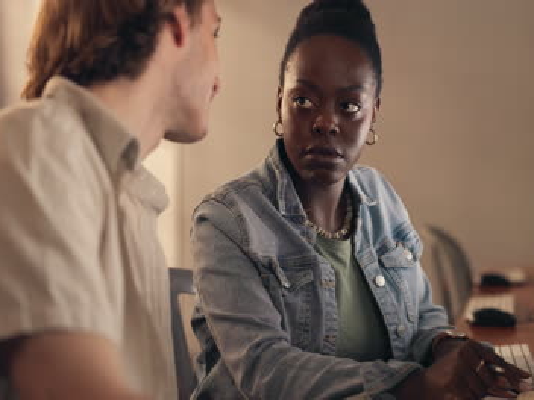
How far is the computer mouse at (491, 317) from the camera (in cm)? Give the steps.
Edges: (472, 317), (516, 318)
Physical size ≈ 10.7 cm
Size in pixels = √((516 - 472)² + (318 - 317)²) = 44 px
Focal length ≈ 790 px
Distance = focal length · physical size / size in pixels = 790 · 10.7 / 44 = 192.1 cm
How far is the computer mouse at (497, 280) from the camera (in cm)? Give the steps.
Edges: (479, 283), (511, 283)
Physical size ≈ 11.6 cm
Size in pixels = 511 - 479 = 32 px
Distance = focal length · physical size / size in pixels = 790 · 11.6 / 32 = 286.4 cm
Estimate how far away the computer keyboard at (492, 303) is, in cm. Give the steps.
Edges: (464, 310), (515, 301)
Physical size ≈ 14.8 cm
Size in pixels = √((515 - 464)² + (310 - 301)²) = 52 px
Distance = focal length · physical size / size in pixels = 790 · 14.8 / 52 = 224.8 cm
